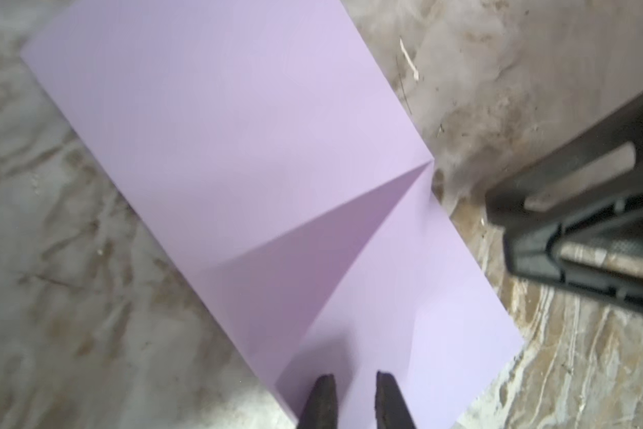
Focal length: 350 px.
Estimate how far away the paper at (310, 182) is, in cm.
13.5
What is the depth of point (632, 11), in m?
0.202
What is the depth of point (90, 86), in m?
0.117
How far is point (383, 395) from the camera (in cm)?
8.3
